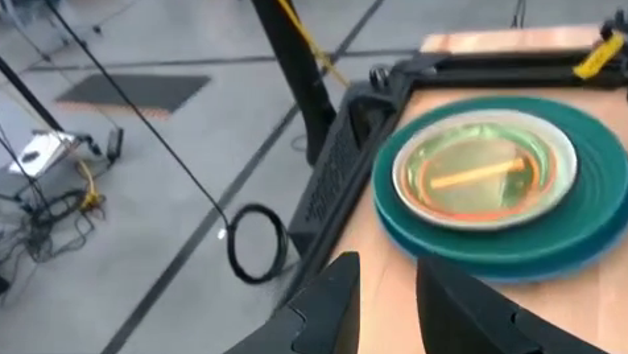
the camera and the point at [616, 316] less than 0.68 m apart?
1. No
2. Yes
2

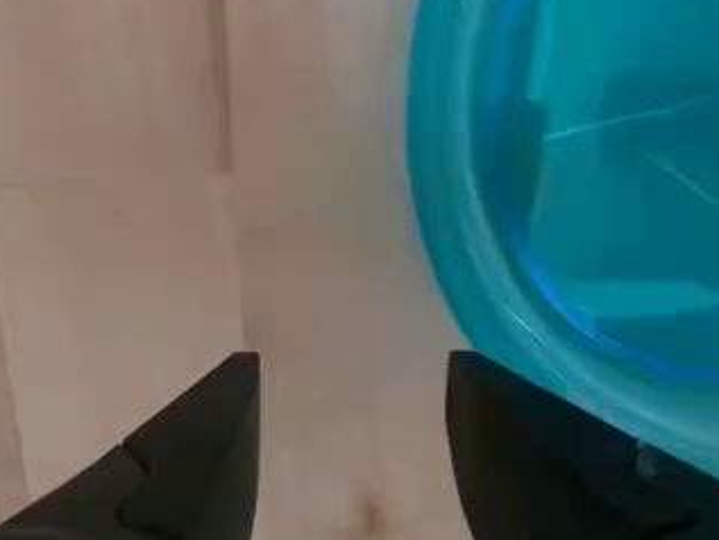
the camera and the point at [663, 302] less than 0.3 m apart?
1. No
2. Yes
2

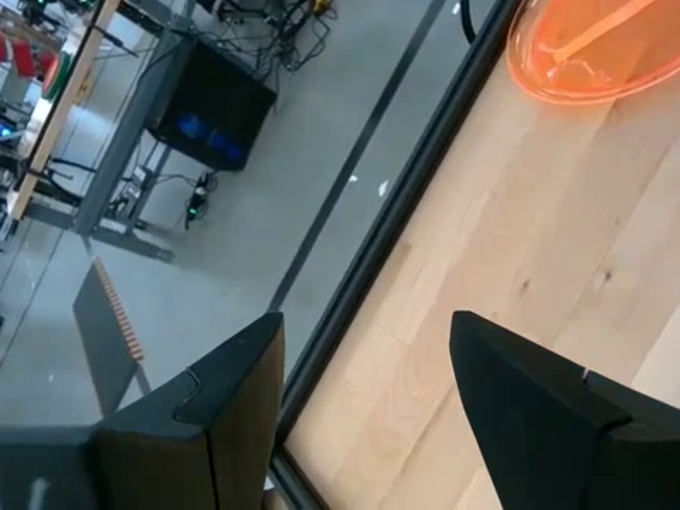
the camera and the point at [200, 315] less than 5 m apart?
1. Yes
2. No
1

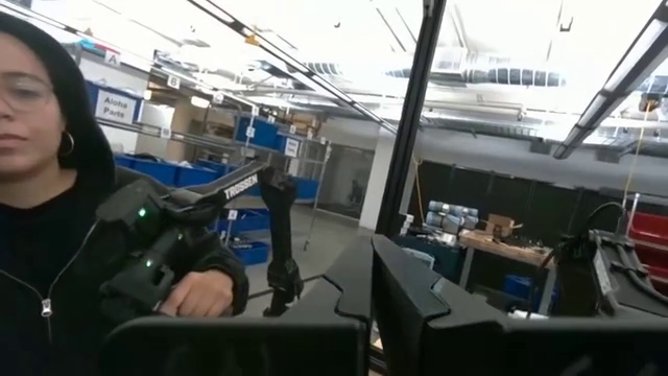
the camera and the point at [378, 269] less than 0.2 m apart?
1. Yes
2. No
1

